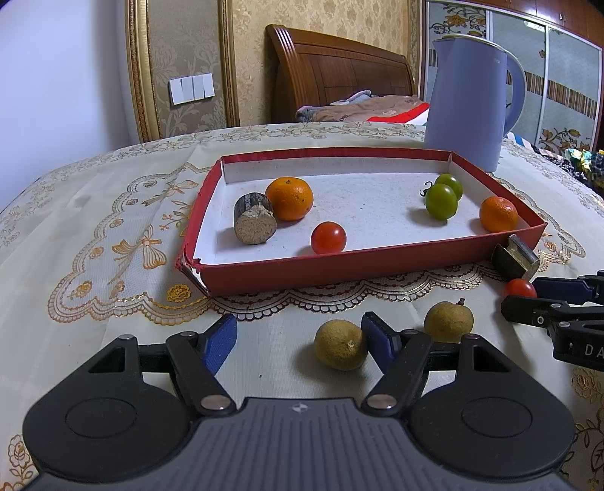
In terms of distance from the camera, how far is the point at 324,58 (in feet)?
3.896

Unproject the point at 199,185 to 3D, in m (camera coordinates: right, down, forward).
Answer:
(-0.124, -0.082, 0.331)

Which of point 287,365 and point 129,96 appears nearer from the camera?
point 287,365

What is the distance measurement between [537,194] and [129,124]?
41.55 inches

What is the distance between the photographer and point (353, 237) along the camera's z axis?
23.8 cm

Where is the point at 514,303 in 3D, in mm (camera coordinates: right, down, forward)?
(146, 35, 149)

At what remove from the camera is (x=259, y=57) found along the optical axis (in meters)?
0.990

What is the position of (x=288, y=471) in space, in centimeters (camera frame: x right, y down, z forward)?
(-0.2, 4.0, 4.0)

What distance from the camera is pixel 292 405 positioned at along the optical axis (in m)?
0.060

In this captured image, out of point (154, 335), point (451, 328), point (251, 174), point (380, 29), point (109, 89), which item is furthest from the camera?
point (380, 29)

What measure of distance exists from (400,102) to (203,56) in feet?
3.906

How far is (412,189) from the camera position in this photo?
310 mm

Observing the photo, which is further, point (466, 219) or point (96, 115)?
point (96, 115)

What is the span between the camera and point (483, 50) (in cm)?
28.5

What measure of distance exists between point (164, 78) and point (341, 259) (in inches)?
34.85

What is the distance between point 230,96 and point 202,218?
91.6 cm

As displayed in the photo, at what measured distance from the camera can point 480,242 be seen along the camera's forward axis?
0.187 m

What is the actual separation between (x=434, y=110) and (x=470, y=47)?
13.9cm

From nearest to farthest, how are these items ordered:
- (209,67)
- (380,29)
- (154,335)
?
(154,335), (209,67), (380,29)

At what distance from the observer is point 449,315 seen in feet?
0.460

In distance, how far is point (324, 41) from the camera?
3.824 ft

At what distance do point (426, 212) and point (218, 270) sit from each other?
21.3 centimetres

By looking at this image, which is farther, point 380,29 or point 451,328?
point 380,29
